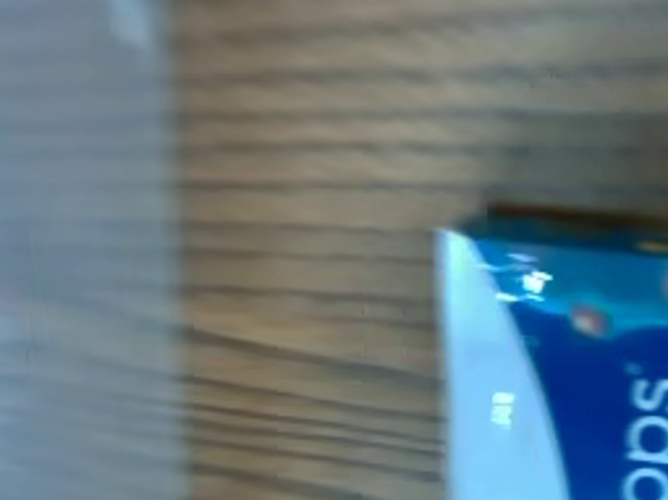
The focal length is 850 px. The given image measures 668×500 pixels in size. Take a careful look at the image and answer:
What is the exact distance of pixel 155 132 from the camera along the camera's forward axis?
0.191 m

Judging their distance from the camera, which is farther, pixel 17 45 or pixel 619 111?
pixel 17 45

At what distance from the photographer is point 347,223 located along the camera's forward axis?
17.9 centimetres

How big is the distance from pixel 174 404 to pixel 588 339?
11.2 centimetres

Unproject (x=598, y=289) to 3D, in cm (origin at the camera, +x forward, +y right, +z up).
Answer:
(11.4, 3.7, -0.5)

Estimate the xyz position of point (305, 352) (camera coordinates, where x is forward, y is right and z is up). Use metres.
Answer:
(0.187, -0.005, -0.022)

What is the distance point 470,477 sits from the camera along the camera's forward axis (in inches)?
4.93

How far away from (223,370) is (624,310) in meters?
0.104

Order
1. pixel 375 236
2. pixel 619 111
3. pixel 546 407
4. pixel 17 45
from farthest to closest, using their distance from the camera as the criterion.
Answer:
pixel 17 45
pixel 375 236
pixel 619 111
pixel 546 407

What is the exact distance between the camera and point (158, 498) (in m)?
0.206

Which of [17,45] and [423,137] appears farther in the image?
[17,45]

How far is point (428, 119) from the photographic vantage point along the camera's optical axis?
0.557 feet

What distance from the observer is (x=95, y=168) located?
0.197m

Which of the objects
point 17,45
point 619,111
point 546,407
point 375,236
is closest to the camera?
point 546,407

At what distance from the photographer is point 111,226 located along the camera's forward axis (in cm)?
19.8

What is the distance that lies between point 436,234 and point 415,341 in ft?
0.076

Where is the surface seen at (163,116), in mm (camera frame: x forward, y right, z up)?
(190, -33, 27)

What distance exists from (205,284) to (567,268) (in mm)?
97

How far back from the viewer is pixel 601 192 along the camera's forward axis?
159 mm

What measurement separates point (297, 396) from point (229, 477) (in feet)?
0.088

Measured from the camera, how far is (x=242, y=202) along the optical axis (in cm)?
18.6

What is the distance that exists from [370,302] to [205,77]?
5.6 centimetres

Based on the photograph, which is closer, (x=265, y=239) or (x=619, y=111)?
(x=619, y=111)
